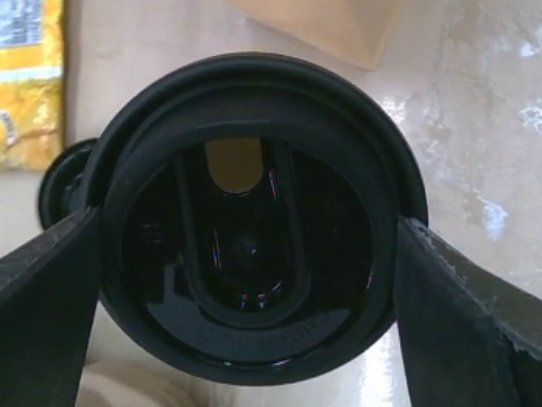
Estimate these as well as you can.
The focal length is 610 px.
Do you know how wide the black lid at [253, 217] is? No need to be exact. 8 centimeters.
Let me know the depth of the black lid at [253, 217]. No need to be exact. 14 centimeters.
